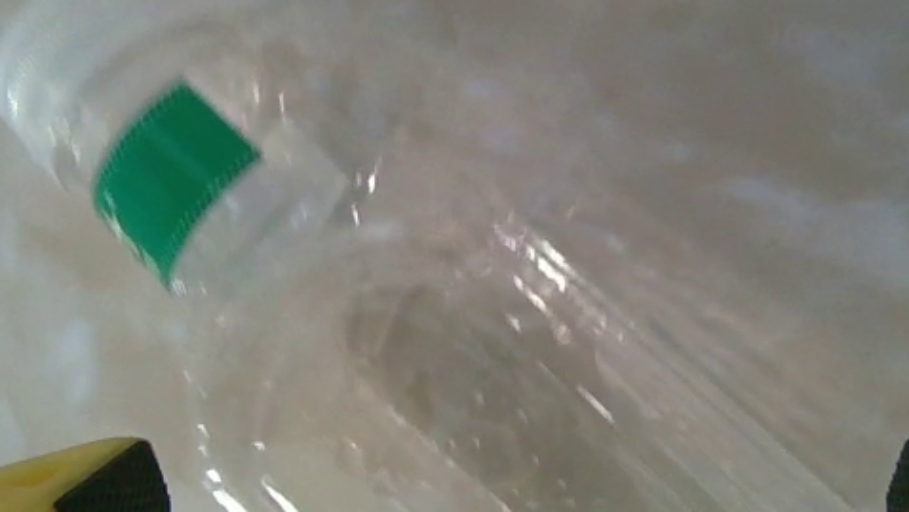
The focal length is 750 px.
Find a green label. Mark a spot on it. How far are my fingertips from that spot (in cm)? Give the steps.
Where the fingertips would meet: pixel (530, 475), depth ≈ 9.3 cm
Green label: pixel (175, 160), depth ≈ 11.0 cm
Forward = object depth − fingertip depth = 11.0 − 9.3 = 1.7 cm
Right of the fingertips ≈ -5.2 cm
Down from the fingertips ≈ -4.0 cm
Straight-line distance = √(forward² + right² + down²) = √(1.7² + (-5.2)² + (-4.0)²) = 6.8 cm
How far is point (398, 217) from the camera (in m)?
0.154
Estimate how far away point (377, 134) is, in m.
0.156
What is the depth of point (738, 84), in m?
0.148
